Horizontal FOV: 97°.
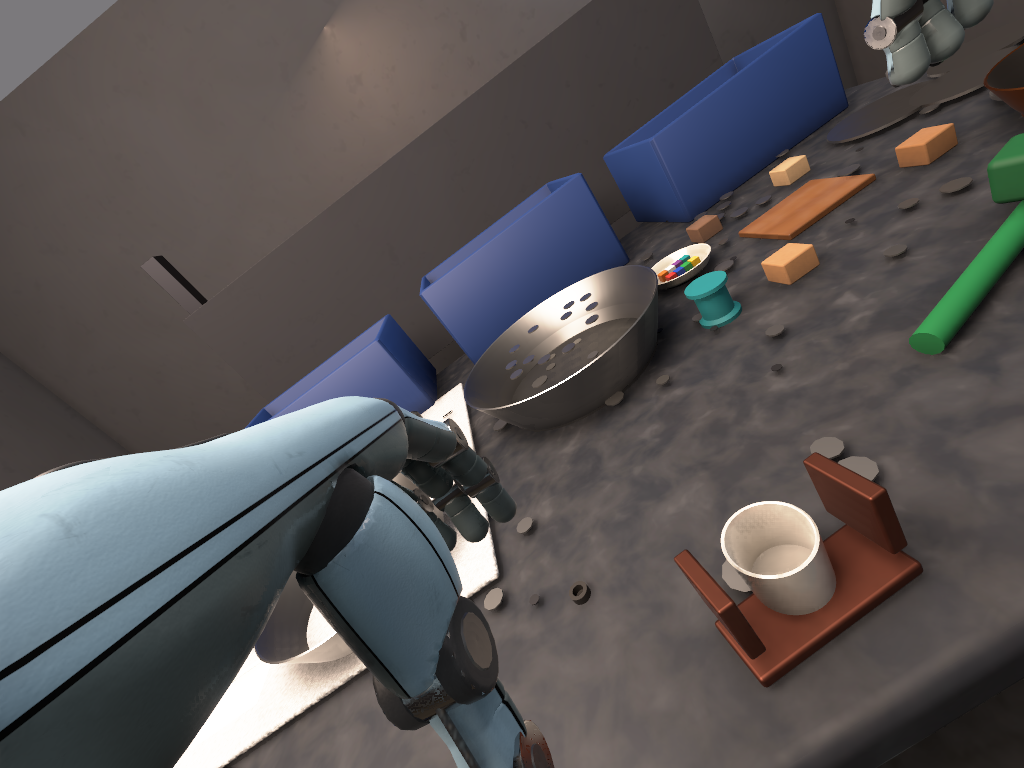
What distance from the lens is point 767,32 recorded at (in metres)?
2.084

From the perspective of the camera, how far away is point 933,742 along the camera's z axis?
2.406ft

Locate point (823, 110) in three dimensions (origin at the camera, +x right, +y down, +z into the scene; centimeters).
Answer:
(70.4, -61.8, 101.7)

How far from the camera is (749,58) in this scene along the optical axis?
1164 millimetres

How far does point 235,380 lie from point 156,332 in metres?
0.384

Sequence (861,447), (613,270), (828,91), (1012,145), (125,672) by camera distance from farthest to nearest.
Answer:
(828,91), (613,270), (1012,145), (861,447), (125,672)

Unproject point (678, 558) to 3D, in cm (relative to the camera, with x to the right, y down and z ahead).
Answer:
(11.3, 11.8, 30.4)

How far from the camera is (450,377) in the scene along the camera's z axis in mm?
1236

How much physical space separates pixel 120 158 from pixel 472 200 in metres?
1.584

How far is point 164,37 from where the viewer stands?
173.4 cm

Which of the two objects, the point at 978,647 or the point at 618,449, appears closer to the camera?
the point at 978,647

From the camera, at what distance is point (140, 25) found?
5.612ft

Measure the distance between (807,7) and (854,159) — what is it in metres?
1.986

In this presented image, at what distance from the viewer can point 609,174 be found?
1.435 meters

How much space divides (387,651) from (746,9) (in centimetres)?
283.2

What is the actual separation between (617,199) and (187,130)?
1.772 metres

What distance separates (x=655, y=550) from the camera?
1.399 feet

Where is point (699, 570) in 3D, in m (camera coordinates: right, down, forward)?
(0.120, 0.120, 0.289)

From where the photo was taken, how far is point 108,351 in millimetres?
2075

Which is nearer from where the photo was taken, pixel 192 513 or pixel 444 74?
pixel 192 513

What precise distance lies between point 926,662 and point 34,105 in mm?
2840

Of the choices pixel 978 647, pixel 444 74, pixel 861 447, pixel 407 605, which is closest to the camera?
pixel 407 605

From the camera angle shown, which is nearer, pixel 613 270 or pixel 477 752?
pixel 477 752
